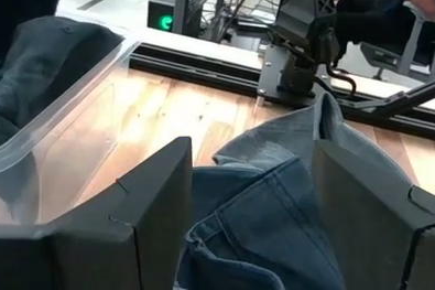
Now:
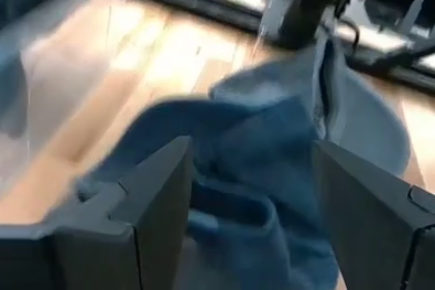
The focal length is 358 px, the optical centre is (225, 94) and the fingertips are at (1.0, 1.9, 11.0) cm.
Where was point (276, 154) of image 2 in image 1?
[284, 218]
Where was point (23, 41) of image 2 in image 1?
[35, 138]
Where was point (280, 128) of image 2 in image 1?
[284, 191]
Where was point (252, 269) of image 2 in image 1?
out of view
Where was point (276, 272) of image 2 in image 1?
out of view
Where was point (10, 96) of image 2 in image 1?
[21, 185]
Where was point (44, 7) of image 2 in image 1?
[54, 105]
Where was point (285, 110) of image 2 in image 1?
[288, 174]
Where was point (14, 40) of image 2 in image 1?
[27, 139]
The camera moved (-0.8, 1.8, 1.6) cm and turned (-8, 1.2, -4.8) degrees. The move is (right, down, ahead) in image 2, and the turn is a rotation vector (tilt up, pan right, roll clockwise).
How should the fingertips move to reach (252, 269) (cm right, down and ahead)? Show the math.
In image 1: out of view, so can't triangulate
Estimated depth ≈ 21.5 cm
Right of the camera = (x − centre x) × depth / focal length = (252 − 225) × 21.5 / 358 = 1.6 cm
Down from the camera = (y − centre y) × depth / focal length = (269 − 94) × 21.5 / 358 = 10.5 cm
From the fingertips = (right, down, depth) − fingertips = (1.6, 10.5, 21.5) − (1.0, 1.9, 11.0) = (0.6, 8.6, 10.5) cm
Between the fingers? no
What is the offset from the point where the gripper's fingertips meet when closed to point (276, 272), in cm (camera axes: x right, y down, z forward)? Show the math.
In image 1: out of view, so can't triangulate
Estimated depth ≈ 21.2 cm
Right of the camera = (x − centre x) × depth / focal length = (276 − 225) × 21.2 / 358 = 3.0 cm
Down from the camera = (y − centre y) × depth / focal length = (272 − 94) × 21.2 / 358 = 10.5 cm
From the fingertips = (right, down, depth) − fingertips = (3.0, 10.5, 21.2) − (1.0, 1.9, 11.0) = (2.0, 8.6, 10.2) cm
Between the fingers? no
